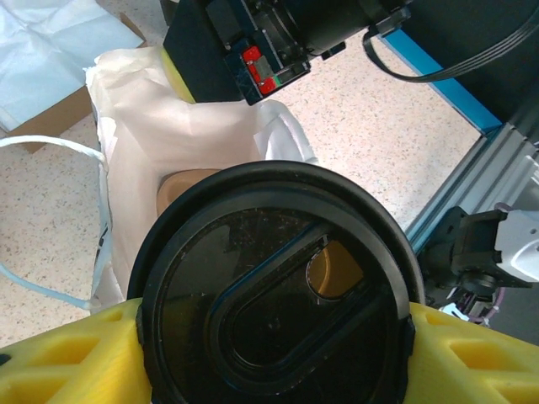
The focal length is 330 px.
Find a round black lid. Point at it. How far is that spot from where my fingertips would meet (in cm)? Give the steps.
Where the fingertips would meet: pixel (273, 321), depth ~ 9.3 cm
Round black lid: pixel (275, 278), depth ~ 8.4 cm
Ahead = object depth - fingertip depth = 8.4 - 9.3 = -0.9 cm
Right of the fingertips ~ 0.0 cm
Down from the fingertips ~ -1.5 cm
Straight-line distance = sqrt(ahead**2 + right**2 + down**2) = sqrt((-0.9)**2 + 0.0**2 + (-1.5)**2) = 1.7 cm
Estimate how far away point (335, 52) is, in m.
0.194
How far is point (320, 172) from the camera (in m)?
0.088
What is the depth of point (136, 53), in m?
0.197
